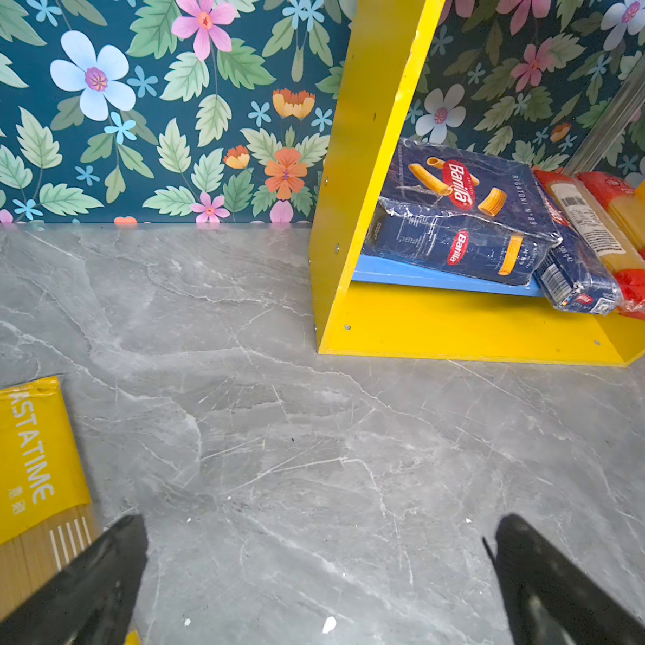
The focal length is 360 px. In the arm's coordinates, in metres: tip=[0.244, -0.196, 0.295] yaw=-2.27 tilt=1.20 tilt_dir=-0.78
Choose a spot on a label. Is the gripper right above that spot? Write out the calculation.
Label: at (17, 448)
Spot straight below the gripper: (251, 633)
Offset right in the image ~ -0.223 m
Offset up in the image ~ 0.119 m
Image right, in the arm's axes = (cos(yaw), sin(yaw)) = (cos(-2.27), sin(-2.27)) = (-0.644, -0.765)
Image up, in the arm's axes = (-sin(yaw), cos(yaw)) = (0.765, -0.644)
Move = offset right * image right + offset up * image up = -0.223 * (-0.644, -0.765) + 0.119 * (0.765, -0.644) = (0.235, 0.094) m
New position = tip + move = (0.244, -0.196) + (0.235, 0.094) = (0.479, -0.102) m
Distance to move = sqrt(0.235**2 + 0.094**2) = 0.253 m
Lined up (within 0.02 m)? 0.253 >= 0.02, so no
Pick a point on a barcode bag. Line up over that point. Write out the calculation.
Barcode bag: at (32, 518)
Spot straight below the gripper: (251, 633)
Offset right in the image ~ -0.187 m
Offset up in the image ~ 0.066 m
Image right, in the arm's axes = (cos(yaw), sin(yaw)) = (cos(-2.27), sin(-2.27)) = (-0.644, -0.765)
Image up, in the arm's axes = (-sin(yaw), cos(yaw)) = (0.765, -0.644)
Move = offset right * image right + offset up * image up = -0.187 * (-0.644, -0.765) + 0.066 * (0.765, -0.644) = (0.171, 0.101) m
New position = tip + move = (0.244, -0.196) + (0.171, 0.101) = (0.415, -0.095) m
Distance to move = sqrt(0.171**2 + 0.101**2) = 0.199 m
Lined up to begin with (within 0.02 m)? 0.199 >= 0.02, so no
